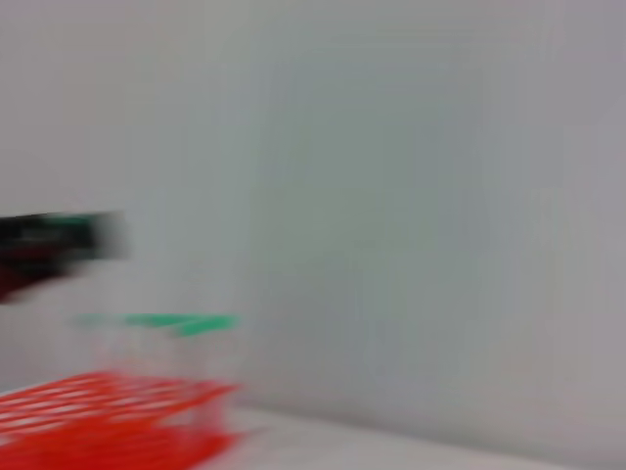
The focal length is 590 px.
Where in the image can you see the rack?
(109, 422)

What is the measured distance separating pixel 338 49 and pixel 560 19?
21.3 cm

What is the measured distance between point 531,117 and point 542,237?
10.0 centimetres

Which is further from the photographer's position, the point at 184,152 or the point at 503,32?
the point at 184,152

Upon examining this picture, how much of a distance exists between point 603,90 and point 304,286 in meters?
0.336

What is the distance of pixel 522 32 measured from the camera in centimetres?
49.6

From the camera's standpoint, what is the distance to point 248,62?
2.206ft

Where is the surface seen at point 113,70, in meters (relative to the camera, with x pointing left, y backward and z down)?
(0.276, -0.802, -0.223)

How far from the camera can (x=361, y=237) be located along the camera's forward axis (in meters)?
0.591

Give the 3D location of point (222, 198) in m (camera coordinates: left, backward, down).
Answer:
(0.115, -0.701, -0.045)

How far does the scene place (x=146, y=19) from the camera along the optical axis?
76.4 centimetres

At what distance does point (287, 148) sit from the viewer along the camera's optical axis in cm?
64.3

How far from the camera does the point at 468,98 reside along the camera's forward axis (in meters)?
0.524

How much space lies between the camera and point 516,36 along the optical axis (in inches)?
19.63

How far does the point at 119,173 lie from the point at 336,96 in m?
0.355

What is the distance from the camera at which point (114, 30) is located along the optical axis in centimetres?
79.7
